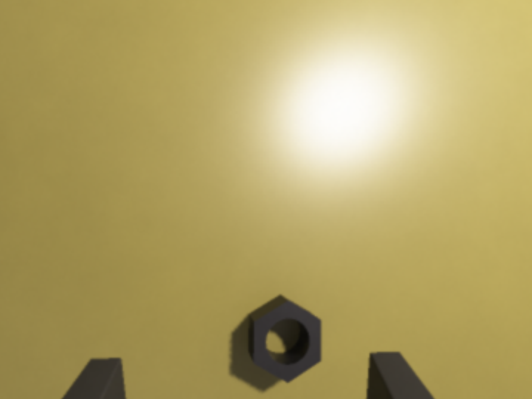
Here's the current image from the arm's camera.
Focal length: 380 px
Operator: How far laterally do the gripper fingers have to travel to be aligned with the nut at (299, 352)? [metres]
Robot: I'd say 0.030 m to the right.
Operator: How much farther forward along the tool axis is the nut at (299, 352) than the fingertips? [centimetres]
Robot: Close to 9.2 cm.
